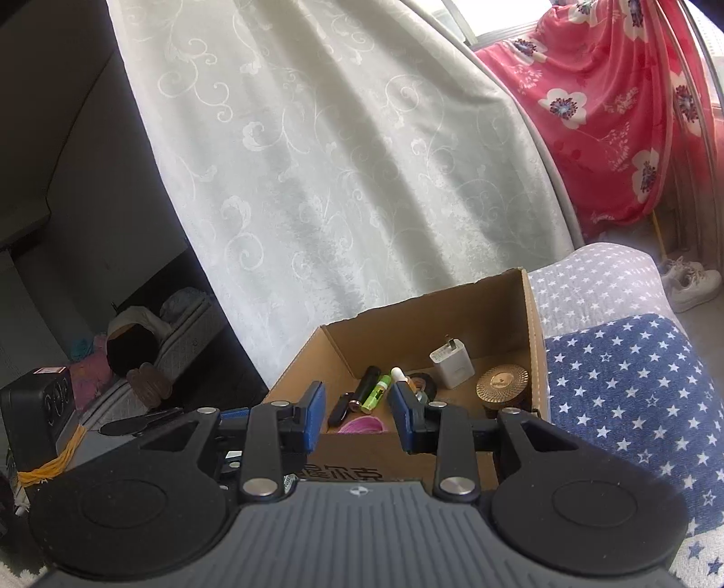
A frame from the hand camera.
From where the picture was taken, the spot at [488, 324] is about 41.1 cm away.
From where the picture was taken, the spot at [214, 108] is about 53.5 cm away.
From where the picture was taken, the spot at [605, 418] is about 25.0 cm away.
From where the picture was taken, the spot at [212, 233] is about 55.9 cm away.
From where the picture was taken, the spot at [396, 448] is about 25.2 cm away.
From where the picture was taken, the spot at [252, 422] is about 8.1 cm away.
